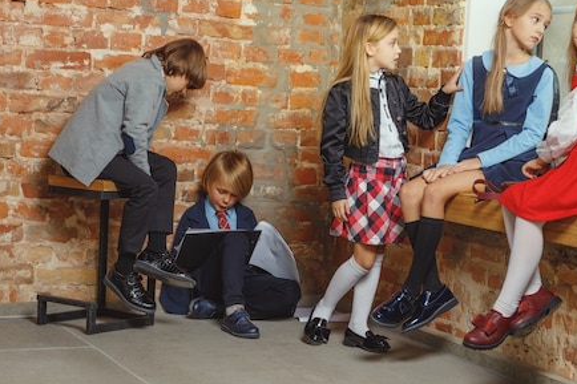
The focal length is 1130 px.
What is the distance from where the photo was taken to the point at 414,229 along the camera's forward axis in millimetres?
4351

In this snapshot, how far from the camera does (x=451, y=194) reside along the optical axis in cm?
431

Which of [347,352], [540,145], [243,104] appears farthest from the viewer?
[243,104]

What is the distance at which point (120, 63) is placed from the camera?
531 centimetres

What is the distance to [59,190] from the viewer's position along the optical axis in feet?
16.3

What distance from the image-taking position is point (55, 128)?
523 centimetres

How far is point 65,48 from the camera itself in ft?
17.1

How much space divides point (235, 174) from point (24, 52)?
1.12 m

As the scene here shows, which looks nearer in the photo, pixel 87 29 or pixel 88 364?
pixel 88 364

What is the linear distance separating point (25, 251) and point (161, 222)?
714mm

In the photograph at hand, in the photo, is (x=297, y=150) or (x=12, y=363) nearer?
(x=12, y=363)

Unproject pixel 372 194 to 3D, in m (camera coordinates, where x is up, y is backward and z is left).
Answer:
(-0.01, -4.66, -0.35)

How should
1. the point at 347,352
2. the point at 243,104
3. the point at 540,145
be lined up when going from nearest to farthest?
the point at 540,145, the point at 347,352, the point at 243,104

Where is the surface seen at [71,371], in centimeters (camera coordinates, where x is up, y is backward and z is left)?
(-67, -422, 81)

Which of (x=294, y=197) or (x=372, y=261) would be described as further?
(x=294, y=197)

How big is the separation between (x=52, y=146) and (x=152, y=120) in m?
0.46

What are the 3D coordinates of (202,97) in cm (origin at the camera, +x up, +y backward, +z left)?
(46, -554, 42)

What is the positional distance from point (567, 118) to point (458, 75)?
890 mm

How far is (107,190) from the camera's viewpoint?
481 cm

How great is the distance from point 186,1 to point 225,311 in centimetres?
150

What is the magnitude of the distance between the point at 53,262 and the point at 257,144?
116 centimetres

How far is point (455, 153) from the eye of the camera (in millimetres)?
4500

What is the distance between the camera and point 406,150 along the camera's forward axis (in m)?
4.76
